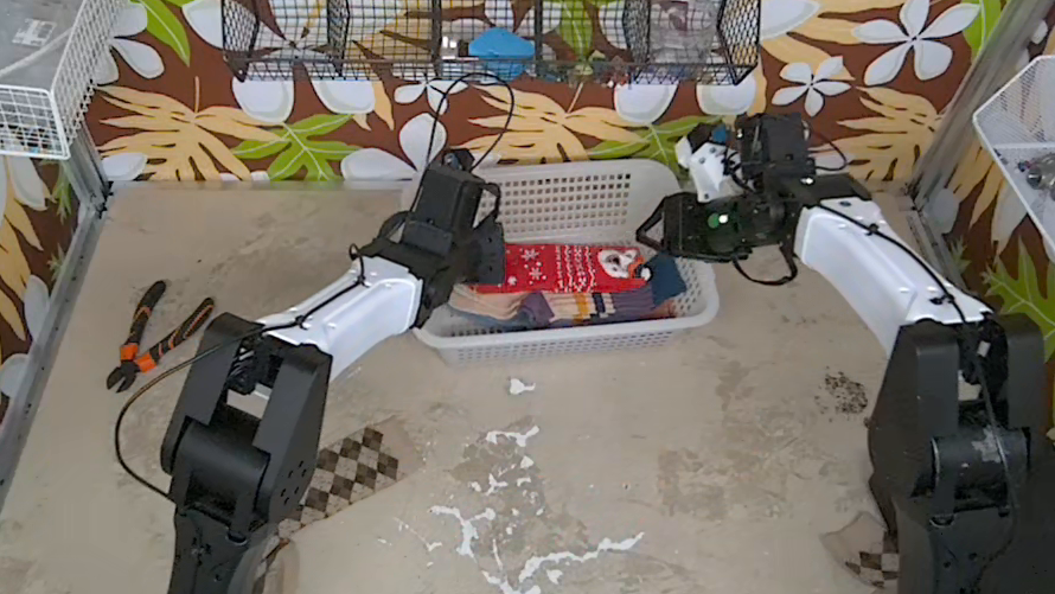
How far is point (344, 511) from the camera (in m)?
0.928
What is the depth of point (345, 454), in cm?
96.4
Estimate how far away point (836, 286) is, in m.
0.710
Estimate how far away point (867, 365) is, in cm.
105.1
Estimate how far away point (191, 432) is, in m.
0.603
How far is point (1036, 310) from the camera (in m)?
1.035
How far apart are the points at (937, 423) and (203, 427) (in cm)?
49.8
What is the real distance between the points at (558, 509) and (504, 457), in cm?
8.4
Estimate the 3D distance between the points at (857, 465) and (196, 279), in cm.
82.8
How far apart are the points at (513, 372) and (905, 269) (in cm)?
48.6
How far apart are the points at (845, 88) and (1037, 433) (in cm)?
66.4
